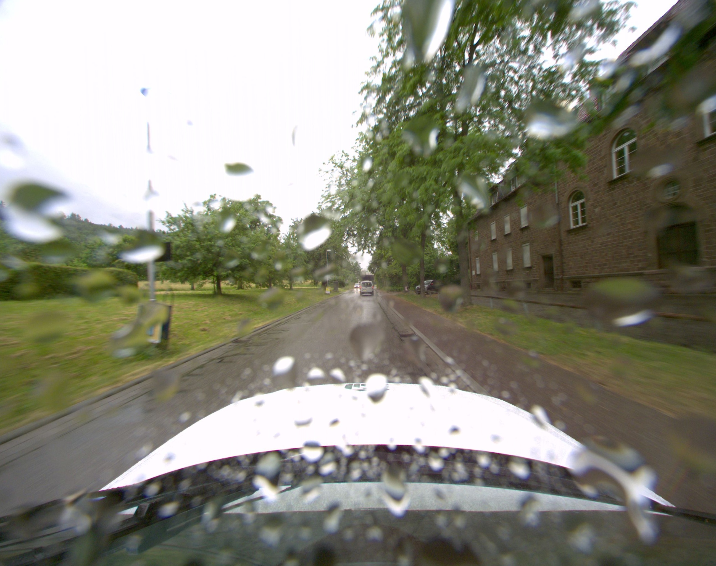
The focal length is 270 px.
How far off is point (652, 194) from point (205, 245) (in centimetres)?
2154

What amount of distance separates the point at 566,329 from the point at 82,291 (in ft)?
66.6

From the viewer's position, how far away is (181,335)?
7.69 metres

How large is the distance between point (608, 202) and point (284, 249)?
26690mm

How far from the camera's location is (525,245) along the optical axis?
22.1 metres

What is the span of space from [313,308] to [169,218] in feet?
32.1

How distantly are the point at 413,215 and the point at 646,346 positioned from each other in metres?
6.37

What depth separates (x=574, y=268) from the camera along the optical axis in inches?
665

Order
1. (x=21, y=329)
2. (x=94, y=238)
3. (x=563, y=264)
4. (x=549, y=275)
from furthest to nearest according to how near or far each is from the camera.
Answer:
1. (x=94, y=238)
2. (x=549, y=275)
3. (x=563, y=264)
4. (x=21, y=329)

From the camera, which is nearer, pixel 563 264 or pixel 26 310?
pixel 26 310

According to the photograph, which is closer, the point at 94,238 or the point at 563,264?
the point at 563,264

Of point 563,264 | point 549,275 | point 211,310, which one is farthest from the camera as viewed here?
point 549,275

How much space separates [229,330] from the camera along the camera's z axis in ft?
30.6

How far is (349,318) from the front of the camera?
11.1m

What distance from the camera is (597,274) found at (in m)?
15.1

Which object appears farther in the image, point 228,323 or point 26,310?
point 228,323

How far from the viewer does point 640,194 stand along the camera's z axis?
12.6 m

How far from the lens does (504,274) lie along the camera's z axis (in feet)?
84.0

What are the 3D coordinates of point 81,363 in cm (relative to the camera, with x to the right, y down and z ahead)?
(-544, 156, 518)

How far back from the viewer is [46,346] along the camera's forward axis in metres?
5.18

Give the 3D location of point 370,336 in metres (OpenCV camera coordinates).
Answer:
(0.20, 1.50, 7.40)

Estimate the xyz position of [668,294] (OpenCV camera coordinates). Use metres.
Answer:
(12.60, 0.54, 11.04)

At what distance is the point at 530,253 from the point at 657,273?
962 cm
